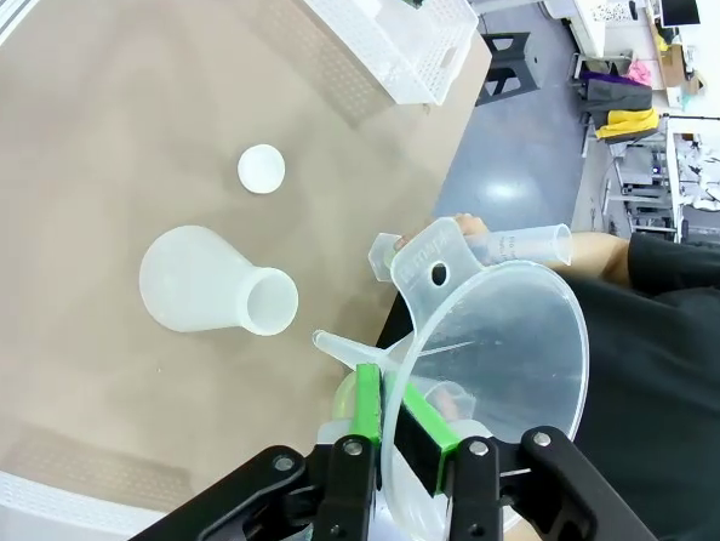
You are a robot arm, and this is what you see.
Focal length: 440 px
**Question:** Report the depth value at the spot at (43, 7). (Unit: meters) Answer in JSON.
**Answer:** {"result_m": 0.278}

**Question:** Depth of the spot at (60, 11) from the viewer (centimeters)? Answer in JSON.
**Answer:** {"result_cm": 29.1}

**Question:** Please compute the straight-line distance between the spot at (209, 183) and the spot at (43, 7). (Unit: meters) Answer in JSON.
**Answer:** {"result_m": 0.261}

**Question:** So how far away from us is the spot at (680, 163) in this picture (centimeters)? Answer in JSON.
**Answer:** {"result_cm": 376.3}

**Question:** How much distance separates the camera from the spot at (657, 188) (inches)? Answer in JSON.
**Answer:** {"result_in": 164.1}

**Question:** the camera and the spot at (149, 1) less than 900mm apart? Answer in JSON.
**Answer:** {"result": true}

